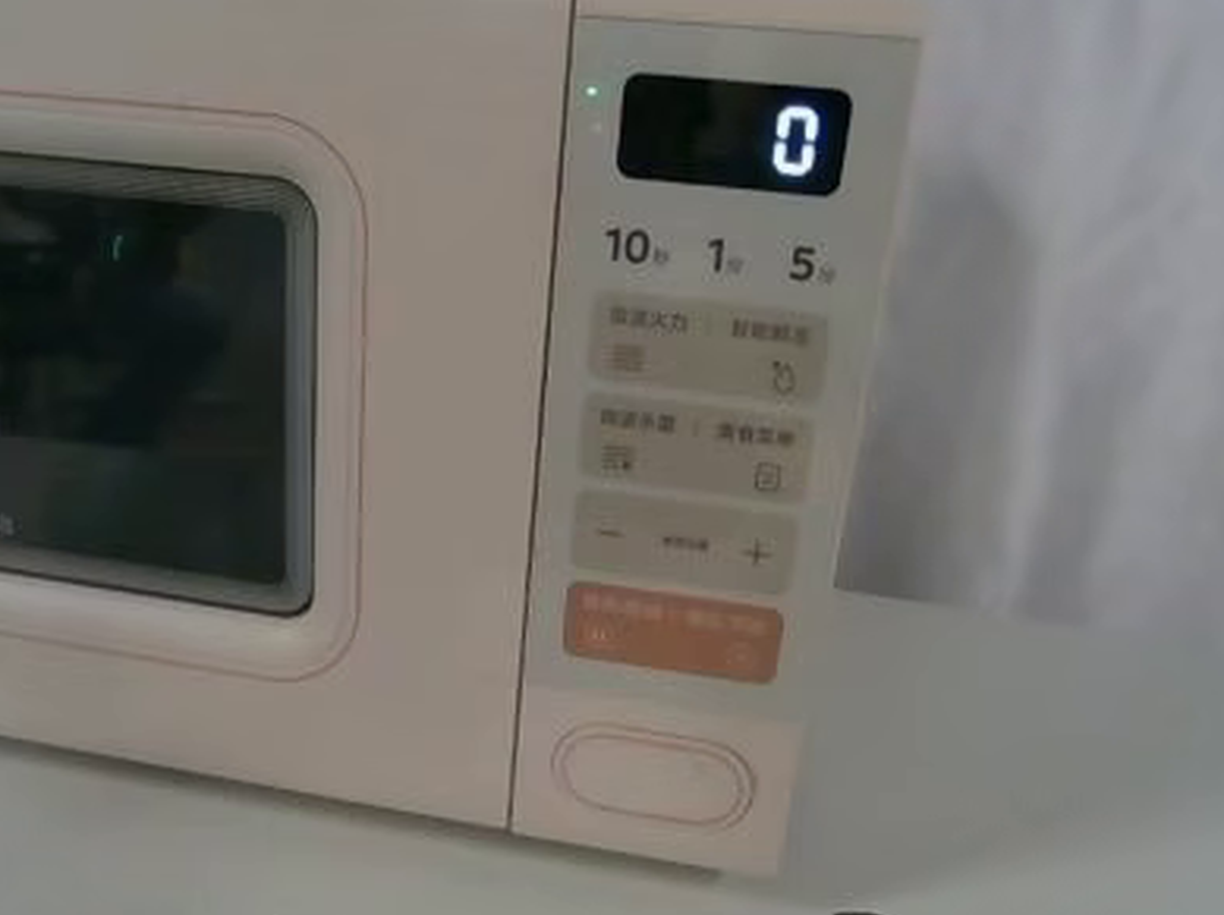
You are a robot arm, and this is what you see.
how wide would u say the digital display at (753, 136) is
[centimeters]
About 2.3 cm.
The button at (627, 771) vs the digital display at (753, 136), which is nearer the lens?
The digital display.
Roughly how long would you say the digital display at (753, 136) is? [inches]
About 2.1 in.
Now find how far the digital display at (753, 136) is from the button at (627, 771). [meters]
About 0.177 m.
